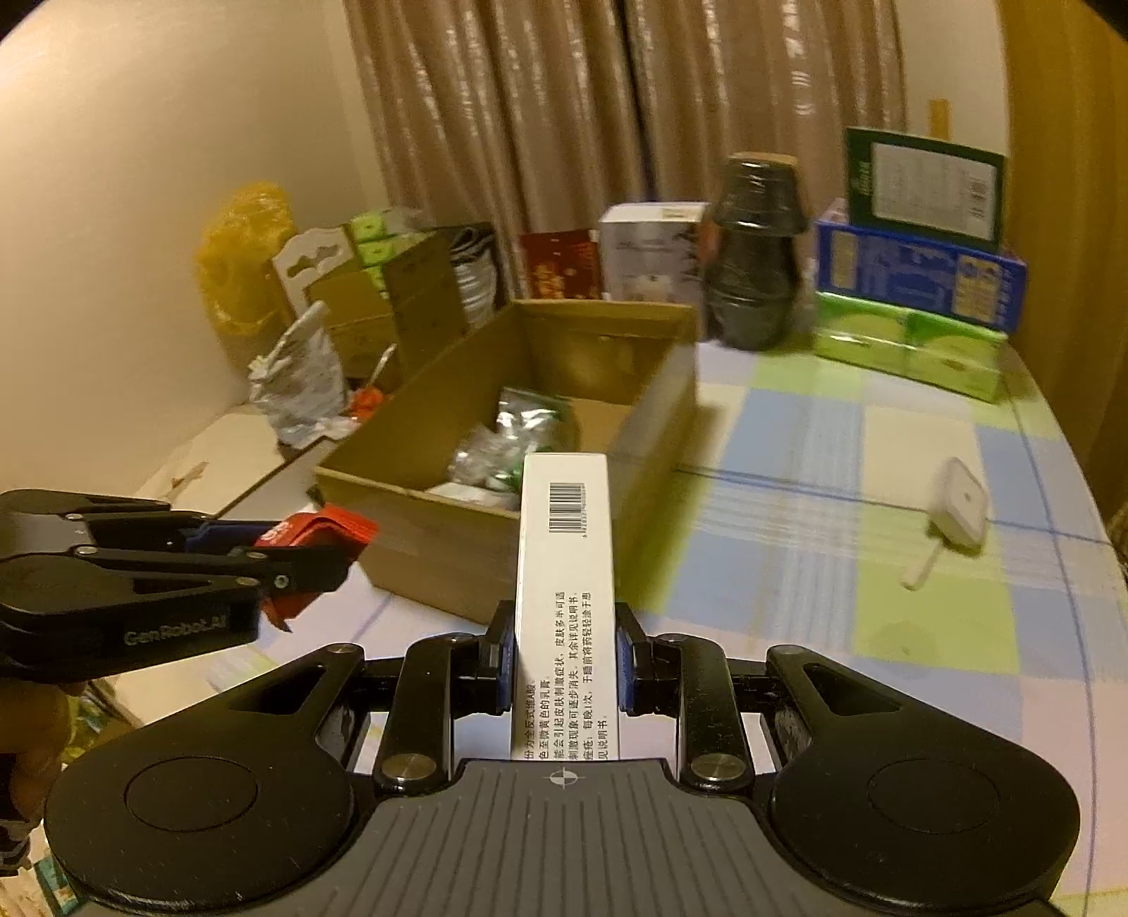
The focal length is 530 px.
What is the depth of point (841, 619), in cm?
34.6
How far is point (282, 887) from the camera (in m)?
0.034
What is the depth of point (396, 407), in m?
0.444
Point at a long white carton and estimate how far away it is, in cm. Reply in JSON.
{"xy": [565, 705], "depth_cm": 10.9}
